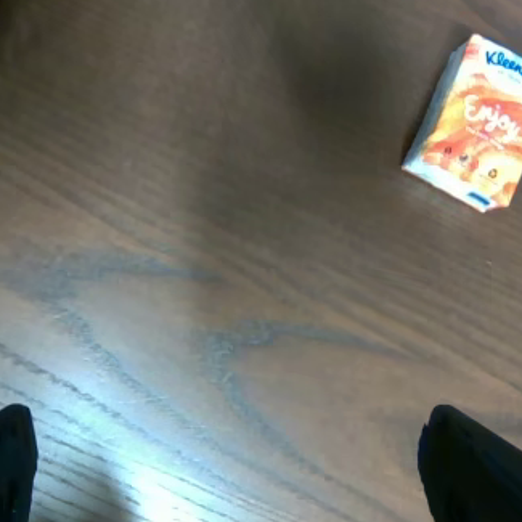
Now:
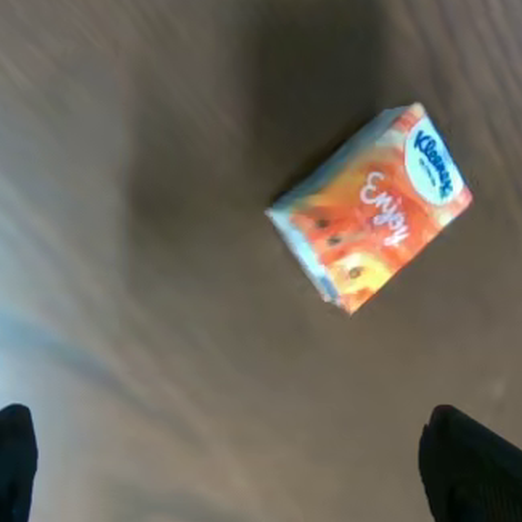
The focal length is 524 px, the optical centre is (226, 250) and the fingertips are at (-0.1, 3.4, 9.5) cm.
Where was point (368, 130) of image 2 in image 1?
[447, 72]
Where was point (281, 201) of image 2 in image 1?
[410, 154]
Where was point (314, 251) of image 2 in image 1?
[452, 175]
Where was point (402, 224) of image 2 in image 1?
[510, 121]
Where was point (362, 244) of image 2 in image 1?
[486, 151]
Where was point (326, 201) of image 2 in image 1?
[443, 134]
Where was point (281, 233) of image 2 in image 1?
[421, 176]
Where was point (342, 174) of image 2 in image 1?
[444, 109]
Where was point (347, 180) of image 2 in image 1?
[450, 111]
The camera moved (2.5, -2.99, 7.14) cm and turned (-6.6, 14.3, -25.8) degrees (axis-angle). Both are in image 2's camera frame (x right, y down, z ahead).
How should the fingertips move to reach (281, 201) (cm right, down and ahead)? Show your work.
Same point in image 1: (410, 154)
Lens distortion: small
Corrected for the turn = (410, 154) rotated by (6.6, -14.3, 25.8) degrees = (313, 158)
Disparity in y = 158 - 201 = -43 px
Pixels from centre = 158 - 250 = -92 px
Depth = (focal length * move down - pixels from centre * move ahead) / disparity = (524 * (-2.99) - (-92) * 7.14) / (-43) = (-1566.76 - (-656.88)) / (-43) = -909.88 / (-43) = 21.2 cm
Right of the camera = (x - centre x) * depth / focal length = (281 - 226) * 21.2 / 524 = 2.2 cm
Down from the camera = (y - centre y) * depth / focal length = (201 - 250) * 21.2 / 524 = -2.0 cm
Offset = (right, down, depth) - fingertips = (2.2, -2.0, 21.2) - (-0.1, 3.4, 9.5) = (2.3, -5.4, 11.7) cm
Would the fingertips close on that exact spot? no
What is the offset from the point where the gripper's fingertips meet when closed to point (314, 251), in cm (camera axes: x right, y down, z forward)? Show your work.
Same point in image 1: (452, 175)
Lens distortion: small
Corrected for the turn = (452, 175) rotated by (6.6, -14.3, 25.8) degrees = (337, 194)
Disparity in y = 194 - 251 = -57 px
Pixels from centre = 194 - 250 = -56 px
Depth = (focal length * move down - pixels from centre * move ahead) / disparity = (524 * (-2.99) - (-56) * 7.14) / (-57) = (-1566.76 - (-399.84)) / (-57) = -1166.92 / (-57) = 20.5 cm
Right of the camera = (x - centre x) * depth / focal length = (314 - 226) * 20.5 / 524 = 3.4 cm
Down from the camera = (y - centre y) * depth / focal length = (251 - 250) * 20.5 / 524 = 0.0 cm
Offset = (right, down, depth) - fingertips = (3.4, 0.0, 20.5) - (-0.1, 3.4, 9.5) = (3.5, -3.4, 11.0) cm
Would the fingertips close on that exact spot? no
